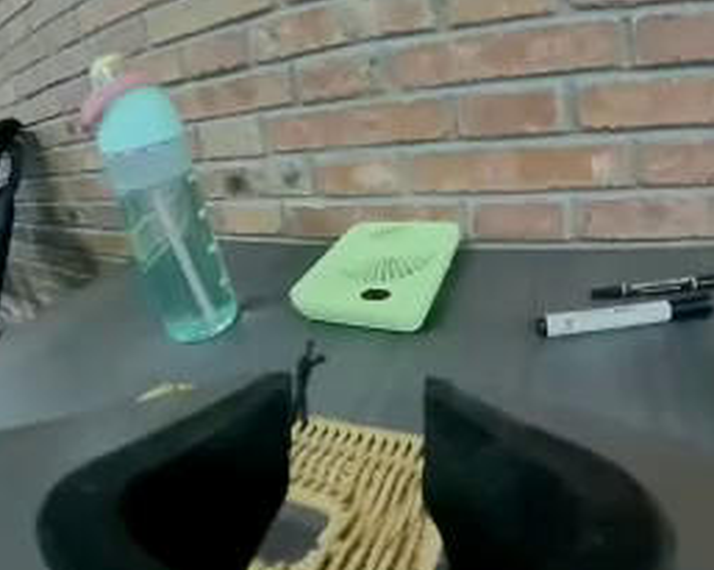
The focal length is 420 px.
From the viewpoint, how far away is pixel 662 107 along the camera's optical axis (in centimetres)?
31.8

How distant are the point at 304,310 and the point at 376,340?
77mm

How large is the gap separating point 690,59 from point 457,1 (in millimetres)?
233

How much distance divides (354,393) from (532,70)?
1.090ft

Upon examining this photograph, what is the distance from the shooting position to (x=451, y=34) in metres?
0.360

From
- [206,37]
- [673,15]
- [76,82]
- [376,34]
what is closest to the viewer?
[673,15]

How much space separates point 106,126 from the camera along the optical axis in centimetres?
30.7

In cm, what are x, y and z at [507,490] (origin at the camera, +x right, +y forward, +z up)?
(2.9, 8.0, -4.1)

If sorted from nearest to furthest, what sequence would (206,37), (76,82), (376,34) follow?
(376,34), (206,37), (76,82)

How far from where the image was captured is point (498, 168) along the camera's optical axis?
0.417 metres

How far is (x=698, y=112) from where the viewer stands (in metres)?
0.306

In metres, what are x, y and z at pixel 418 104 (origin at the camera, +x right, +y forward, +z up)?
(0.066, 0.414, 0.190)

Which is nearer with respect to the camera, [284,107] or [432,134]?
[432,134]

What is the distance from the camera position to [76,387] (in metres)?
0.373

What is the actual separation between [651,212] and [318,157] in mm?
384

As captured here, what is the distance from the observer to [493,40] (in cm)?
34.8

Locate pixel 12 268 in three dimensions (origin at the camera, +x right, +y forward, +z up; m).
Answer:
(-1.118, 1.172, -0.003)

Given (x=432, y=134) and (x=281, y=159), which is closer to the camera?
(x=432, y=134)

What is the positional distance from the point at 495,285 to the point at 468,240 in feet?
0.297

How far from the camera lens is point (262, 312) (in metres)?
0.443

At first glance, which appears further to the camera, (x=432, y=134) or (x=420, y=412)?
(x=432, y=134)

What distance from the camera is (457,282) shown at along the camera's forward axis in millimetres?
419

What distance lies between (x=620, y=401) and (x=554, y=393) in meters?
0.044
